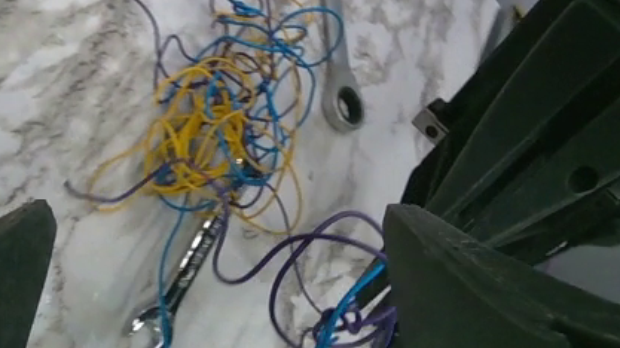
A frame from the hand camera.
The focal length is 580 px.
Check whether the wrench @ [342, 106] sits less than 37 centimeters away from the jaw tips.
Yes
